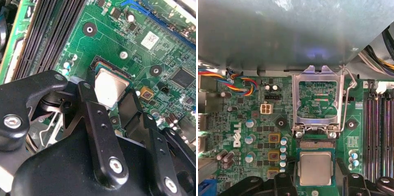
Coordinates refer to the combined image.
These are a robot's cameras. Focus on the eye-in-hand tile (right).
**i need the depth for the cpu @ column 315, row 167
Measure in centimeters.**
15.2 centimeters

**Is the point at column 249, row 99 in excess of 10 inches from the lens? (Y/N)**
N

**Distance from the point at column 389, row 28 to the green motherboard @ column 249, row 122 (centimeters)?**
19.1 centimeters

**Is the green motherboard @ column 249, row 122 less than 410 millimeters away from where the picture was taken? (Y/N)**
Y

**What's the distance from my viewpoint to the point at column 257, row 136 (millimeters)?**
175 millimeters

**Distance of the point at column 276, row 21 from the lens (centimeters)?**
7.5 centimeters

